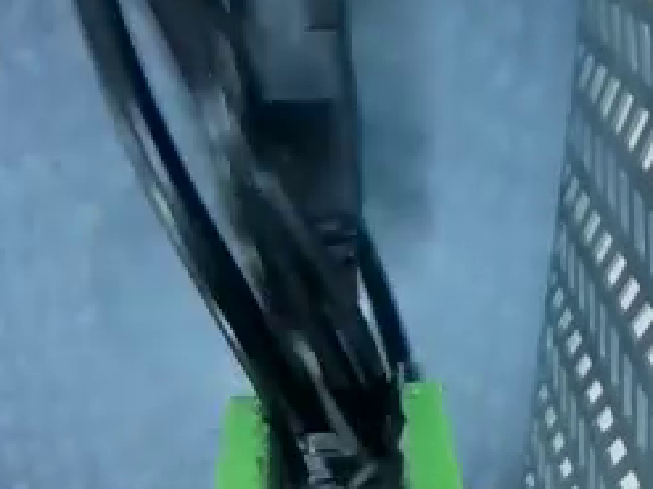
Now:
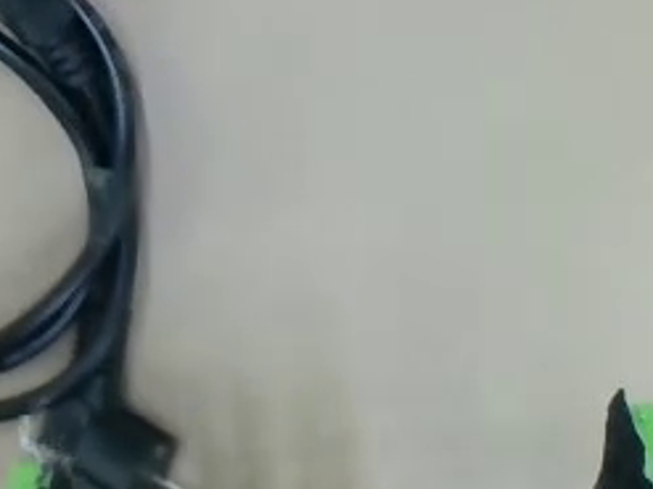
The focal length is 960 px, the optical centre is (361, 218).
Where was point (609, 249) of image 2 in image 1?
out of view
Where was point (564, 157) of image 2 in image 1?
out of view
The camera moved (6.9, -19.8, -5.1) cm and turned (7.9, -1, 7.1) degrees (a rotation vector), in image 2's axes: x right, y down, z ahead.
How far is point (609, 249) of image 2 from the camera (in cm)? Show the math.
Same point in image 1: out of view, so can't triangulate
Depth by eye ≈ 27.4 cm
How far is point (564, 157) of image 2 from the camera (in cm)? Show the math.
Same point in image 1: out of view, so can't triangulate
Depth by eye ≈ 26.7 cm
